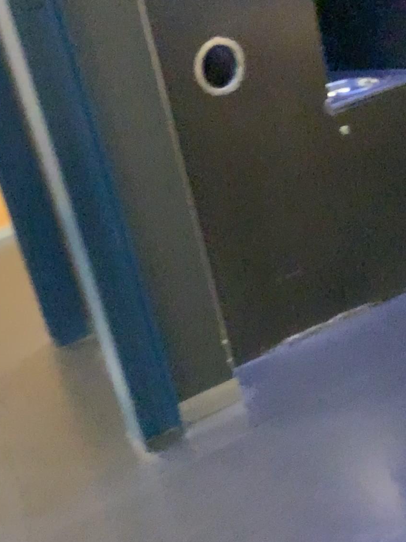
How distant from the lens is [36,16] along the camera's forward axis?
214 centimetres

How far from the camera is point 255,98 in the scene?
2756mm

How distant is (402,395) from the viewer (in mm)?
2520

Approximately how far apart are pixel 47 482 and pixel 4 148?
4.83ft

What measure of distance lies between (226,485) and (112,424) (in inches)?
25.3

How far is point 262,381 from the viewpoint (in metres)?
2.80

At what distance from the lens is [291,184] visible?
2.90 m

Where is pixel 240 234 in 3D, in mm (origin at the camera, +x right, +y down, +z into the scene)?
(140, -135, 2856)

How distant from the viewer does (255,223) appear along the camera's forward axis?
287 centimetres

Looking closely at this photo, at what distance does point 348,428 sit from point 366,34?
1.75 metres

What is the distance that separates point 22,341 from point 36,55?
1.86m

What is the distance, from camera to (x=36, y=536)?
228 cm

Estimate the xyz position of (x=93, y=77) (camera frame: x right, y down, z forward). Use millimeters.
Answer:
(-324, -577, 2269)

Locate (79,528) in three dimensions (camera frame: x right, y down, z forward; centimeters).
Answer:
(-36, 76, 227)

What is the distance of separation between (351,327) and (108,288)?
1.07 metres

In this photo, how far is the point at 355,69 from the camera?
328 cm

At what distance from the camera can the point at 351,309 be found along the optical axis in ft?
10.3

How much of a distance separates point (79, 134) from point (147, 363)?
78 cm
